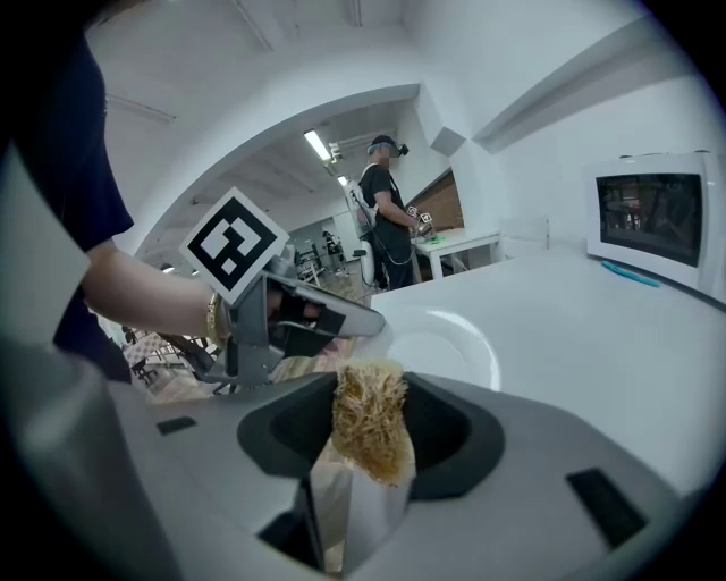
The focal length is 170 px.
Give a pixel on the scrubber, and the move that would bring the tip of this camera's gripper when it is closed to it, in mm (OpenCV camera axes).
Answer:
[368,430], offset (7, 35, -18)

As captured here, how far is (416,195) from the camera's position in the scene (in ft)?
9.549

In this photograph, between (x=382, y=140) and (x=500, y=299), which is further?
(x=382, y=140)

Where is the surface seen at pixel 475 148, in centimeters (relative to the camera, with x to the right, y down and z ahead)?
(82.0, -107.2, 96.2)

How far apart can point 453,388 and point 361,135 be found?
377.4 cm

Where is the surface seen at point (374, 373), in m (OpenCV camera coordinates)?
(0.004, 0.052, 0.098)

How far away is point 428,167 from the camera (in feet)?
6.625

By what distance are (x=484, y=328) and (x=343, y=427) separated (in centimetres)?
23.8

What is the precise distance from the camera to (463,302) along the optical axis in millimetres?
319

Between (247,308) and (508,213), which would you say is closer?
(247,308)

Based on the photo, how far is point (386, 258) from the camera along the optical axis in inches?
49.12

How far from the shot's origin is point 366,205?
45.64 inches

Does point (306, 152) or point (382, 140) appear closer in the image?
point (382, 140)

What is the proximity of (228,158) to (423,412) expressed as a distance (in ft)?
7.208

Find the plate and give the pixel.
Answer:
(455,347)

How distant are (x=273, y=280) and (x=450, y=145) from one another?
5.775 ft

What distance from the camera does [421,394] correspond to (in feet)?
0.267

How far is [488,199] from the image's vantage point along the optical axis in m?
1.072

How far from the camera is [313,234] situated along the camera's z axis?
16.229 feet
